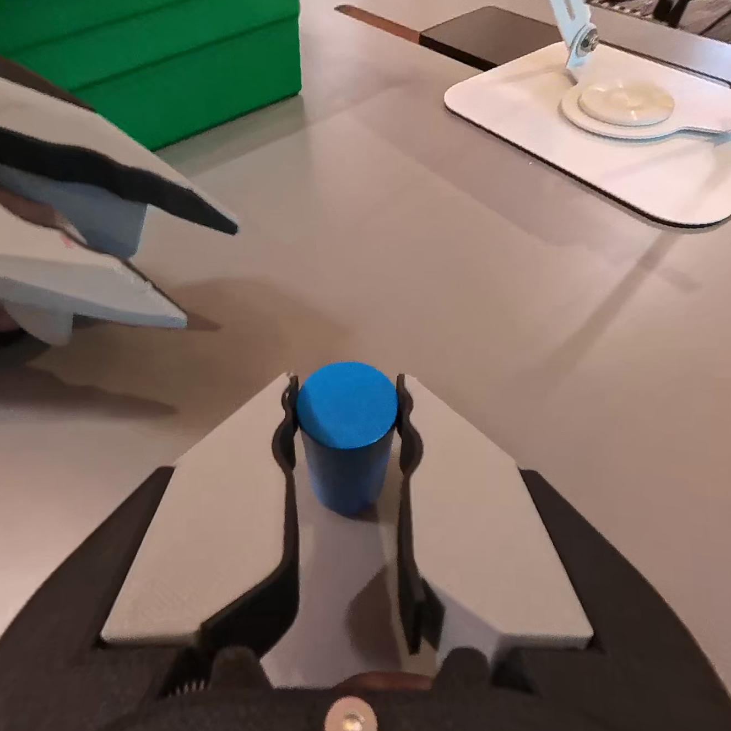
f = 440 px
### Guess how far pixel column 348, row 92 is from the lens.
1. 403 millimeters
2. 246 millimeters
1

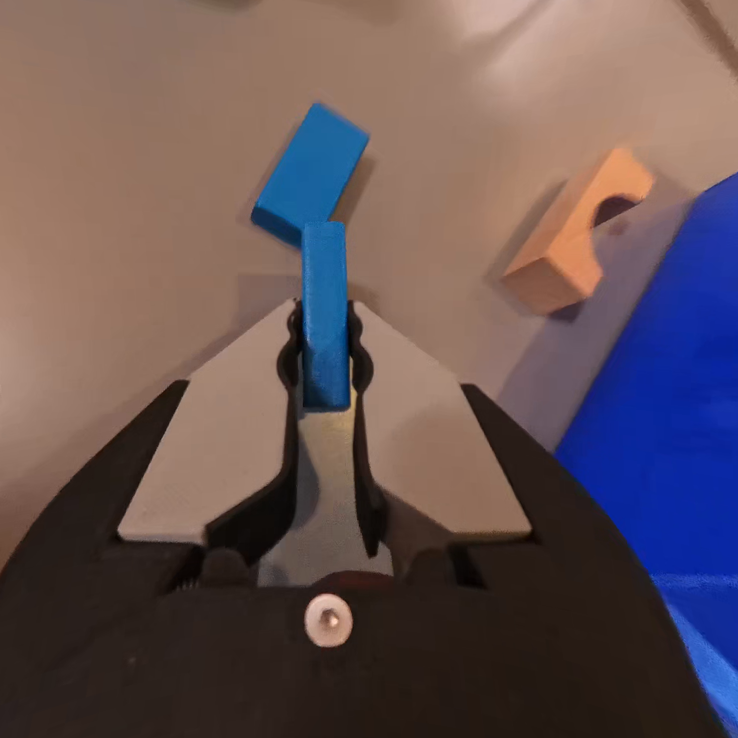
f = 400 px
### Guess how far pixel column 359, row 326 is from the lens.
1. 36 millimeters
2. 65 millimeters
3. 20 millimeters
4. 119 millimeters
4

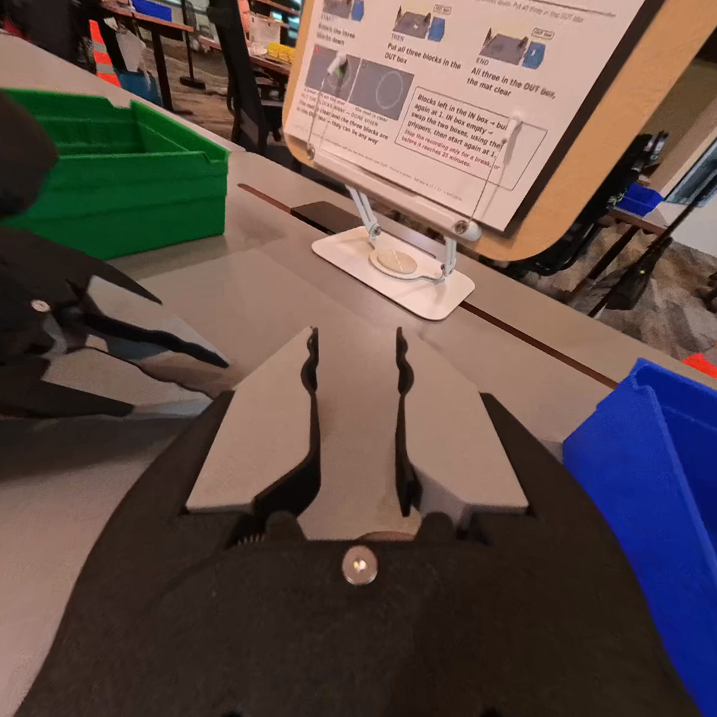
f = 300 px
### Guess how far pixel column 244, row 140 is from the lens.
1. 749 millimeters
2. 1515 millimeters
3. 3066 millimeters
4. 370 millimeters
2

